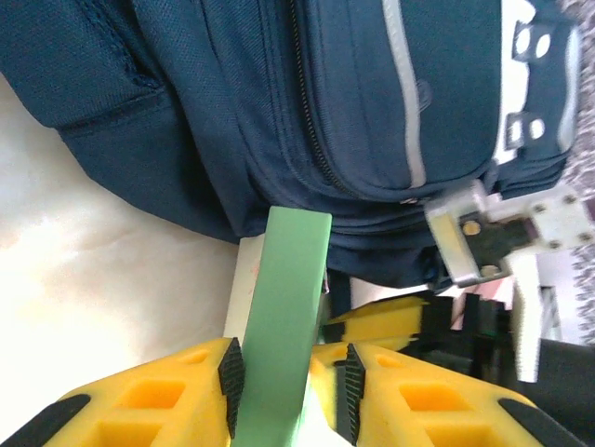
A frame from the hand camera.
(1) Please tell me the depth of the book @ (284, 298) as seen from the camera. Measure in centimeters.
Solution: 9.6 centimeters or so.
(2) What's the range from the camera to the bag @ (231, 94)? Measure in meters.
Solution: About 0.120 meters from the camera.
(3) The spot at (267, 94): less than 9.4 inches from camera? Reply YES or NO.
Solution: YES
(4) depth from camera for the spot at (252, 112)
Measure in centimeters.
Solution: About 12.7 centimeters from the camera.
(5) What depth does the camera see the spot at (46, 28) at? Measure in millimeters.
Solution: Roughly 95 millimeters.
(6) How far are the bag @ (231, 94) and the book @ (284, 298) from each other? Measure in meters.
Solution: About 0.069 meters apart.
